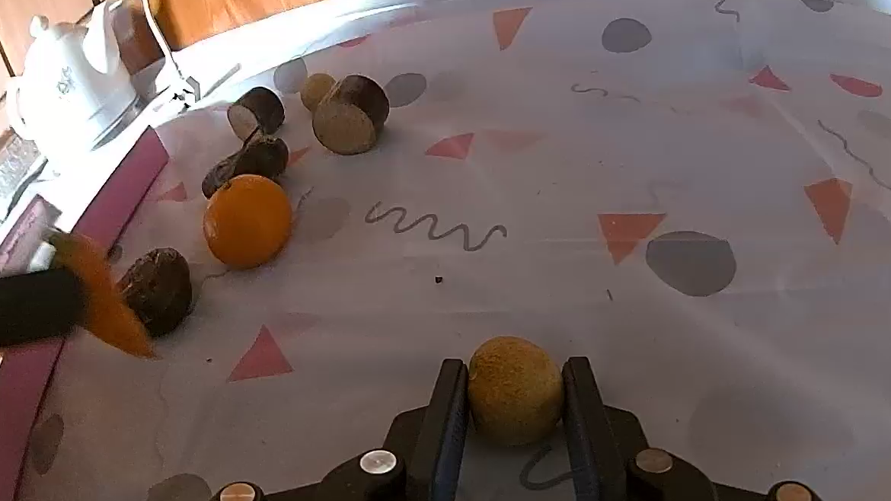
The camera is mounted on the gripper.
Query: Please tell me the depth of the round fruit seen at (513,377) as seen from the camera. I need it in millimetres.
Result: 106mm
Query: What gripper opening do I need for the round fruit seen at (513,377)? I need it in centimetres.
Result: 2.3cm
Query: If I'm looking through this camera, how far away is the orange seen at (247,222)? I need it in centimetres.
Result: 16.6cm
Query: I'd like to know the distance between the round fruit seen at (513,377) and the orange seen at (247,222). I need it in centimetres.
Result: 12.9cm
